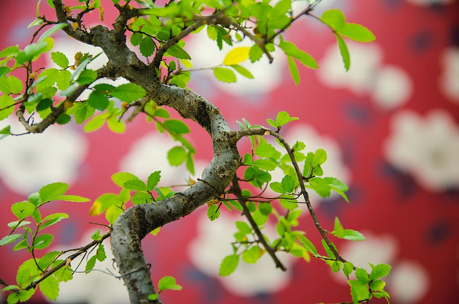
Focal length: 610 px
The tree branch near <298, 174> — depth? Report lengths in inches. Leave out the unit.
14.3
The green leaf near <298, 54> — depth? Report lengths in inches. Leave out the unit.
12.7
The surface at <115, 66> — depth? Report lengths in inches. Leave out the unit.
14.3
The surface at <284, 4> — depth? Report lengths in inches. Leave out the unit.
12.5
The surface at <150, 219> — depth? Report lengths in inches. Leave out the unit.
13.6
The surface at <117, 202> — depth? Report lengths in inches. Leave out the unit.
16.2
